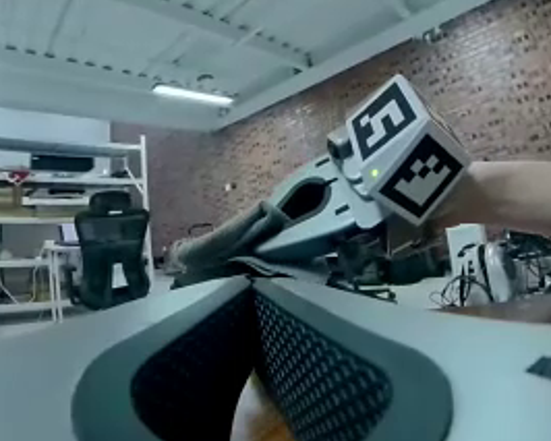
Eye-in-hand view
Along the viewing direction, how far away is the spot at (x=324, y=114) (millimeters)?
3961
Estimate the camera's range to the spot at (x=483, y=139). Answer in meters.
2.778
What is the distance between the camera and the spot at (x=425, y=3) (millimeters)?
2772
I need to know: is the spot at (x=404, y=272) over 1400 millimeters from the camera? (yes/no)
yes
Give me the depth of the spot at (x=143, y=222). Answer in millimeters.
2266
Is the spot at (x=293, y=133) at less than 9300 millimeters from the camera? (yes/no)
yes
